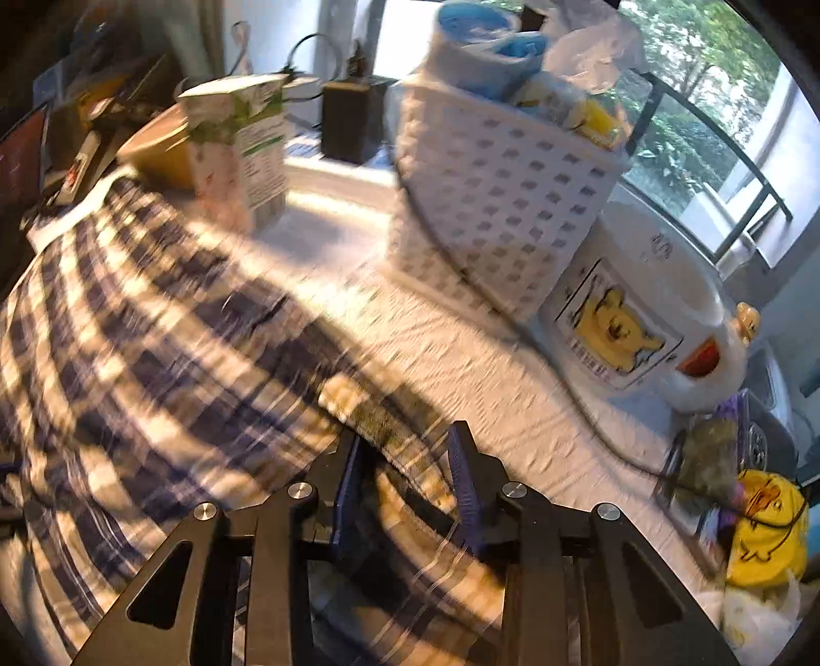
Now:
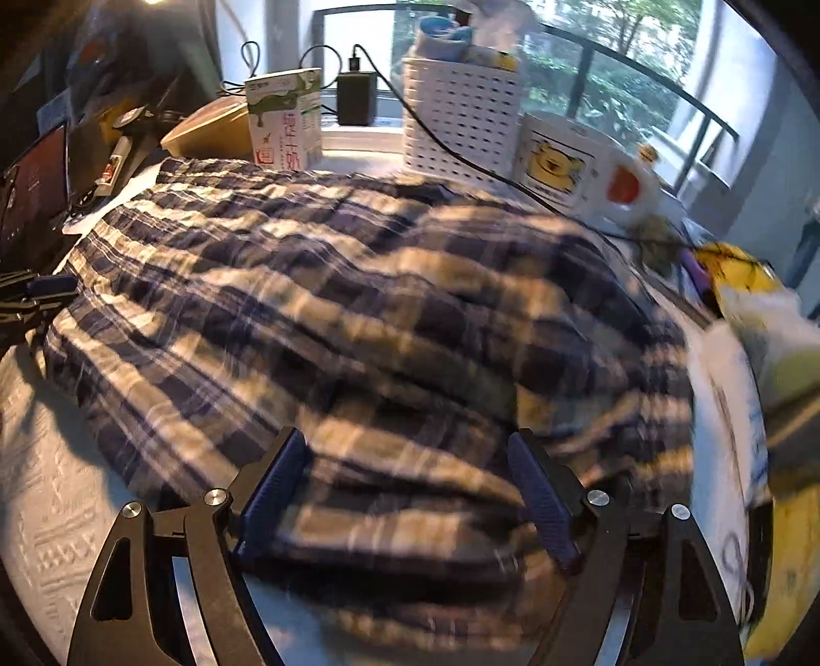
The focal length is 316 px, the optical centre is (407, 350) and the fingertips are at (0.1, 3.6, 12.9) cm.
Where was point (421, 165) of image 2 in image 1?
[407, 269]
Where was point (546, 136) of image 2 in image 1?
[621, 278]
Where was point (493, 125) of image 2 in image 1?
[541, 239]
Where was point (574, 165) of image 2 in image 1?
[647, 343]
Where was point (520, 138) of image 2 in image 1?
[577, 258]
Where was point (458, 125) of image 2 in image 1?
[479, 224]
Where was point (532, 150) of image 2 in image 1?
[593, 293]
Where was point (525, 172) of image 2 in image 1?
[567, 317]
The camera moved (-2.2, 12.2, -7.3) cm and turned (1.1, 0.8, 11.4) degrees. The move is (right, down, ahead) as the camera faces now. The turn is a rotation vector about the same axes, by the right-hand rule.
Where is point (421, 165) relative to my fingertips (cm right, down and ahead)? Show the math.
Match in image 1: (407, 269)
Lens distortion: too large to triangulate
Estimated depth ≈ 24.8 cm
Right of the camera ≈ 1.2 cm
Down from the camera ≈ -16.6 cm
From the fingertips = (right, down, depth) − fingertips = (1.2, -16.6, 24.8) − (0.1, 3.6, 12.9) = (1.1, -20.2, 11.9) cm
If I closed now, would that point be between the fingertips? no
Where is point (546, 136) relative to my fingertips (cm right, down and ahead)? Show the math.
Match in image 1: (621, 278)
Lens distortion: too large to triangulate
Estimated depth ≈ 19.1 cm
Right of the camera ≈ 11.1 cm
Down from the camera ≈ -17.1 cm
From the fingertips = (right, down, depth) − fingertips = (11.1, -17.1, 19.1) − (0.1, 3.6, 12.9) = (11.0, -20.7, 6.2) cm
If I closed now, would that point be between the fingertips? no
